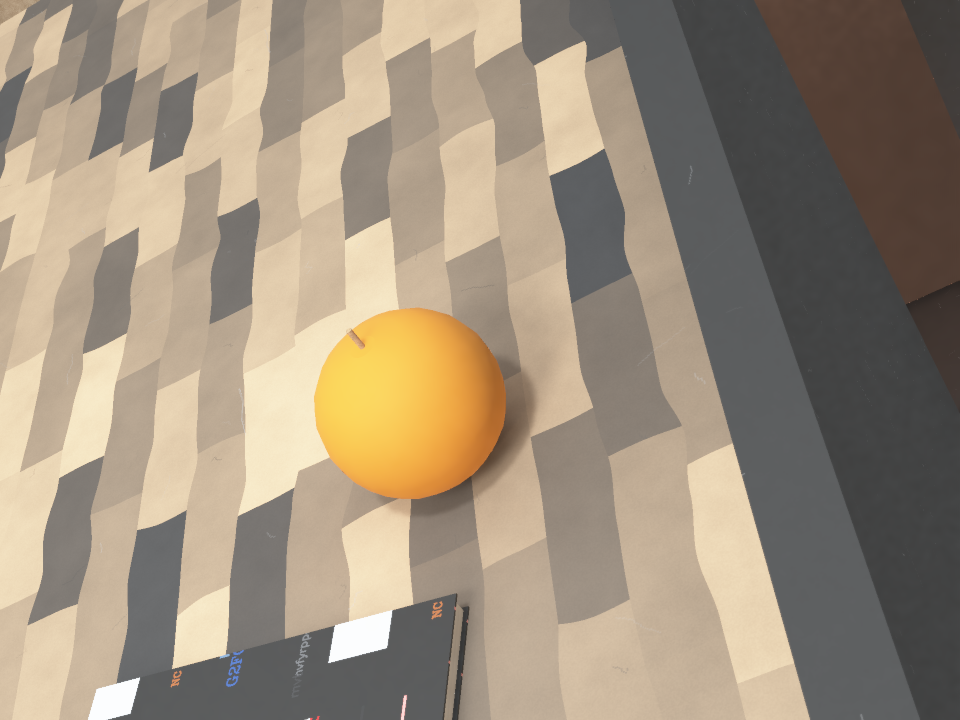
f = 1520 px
**Question:** What's the range from the camera to the point at (945, 632) (centimeters)?
**Answer:** 40.5 centimeters.

**Question:** What's the range from the camera to the point at (213, 434) (centimeters)?
**Answer:** 74.6 centimeters.

**Question:** What's the range from the camera to the point at (481, 448) (centimeters)?
**Answer:** 60.1 centimeters.

**Question:** What's the range from the camera to the point at (485, 327) (centimeters)?
**Answer:** 69.0 centimeters.

**Question:** What's the range from the camera to the point at (238, 694) (centimeters)?
**Answer:** 60.0 centimeters.

**Question:** What's the range from the camera to the point at (347, 18) (centimeters)?
**Answer:** 97.7 centimeters.

